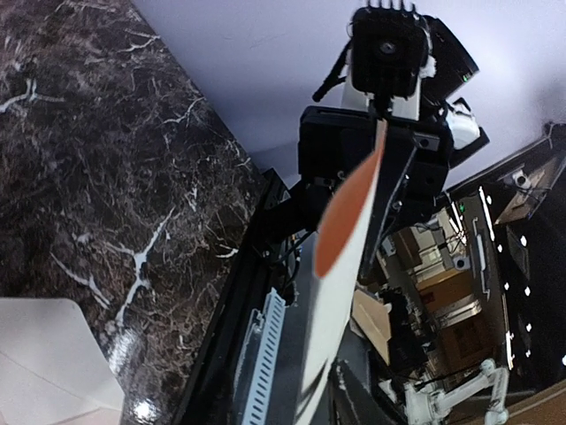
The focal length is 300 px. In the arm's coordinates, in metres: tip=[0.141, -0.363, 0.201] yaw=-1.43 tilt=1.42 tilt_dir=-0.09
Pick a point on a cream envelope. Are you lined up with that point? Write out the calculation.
Cream envelope: pixel (57, 380)
Going straight down, the gripper lands at: (74, 399)
Gap right in the picture ~ -0.017 m
Gap up in the picture ~ 0.008 m
Picture right, in the arm's axes = (cos(yaw), sin(yaw)) = (cos(-1.43), sin(-1.43)) = (0.140, -0.990)
Picture up, in the arm's axes = (-sin(yaw), cos(yaw)) = (0.990, 0.140)
Move = gap right * picture right + gap up * picture up = -0.017 * (0.140, -0.990) + 0.008 * (0.990, 0.140) = (0.006, 0.018) m
New position = tip + move = (0.141, -0.363) + (0.006, 0.018) = (0.147, -0.345) m
Length of the move = sqrt(0.006**2 + 0.018**2) = 0.019 m
Lined up (within 0.02 m)? 0.019 < 0.02, so yes
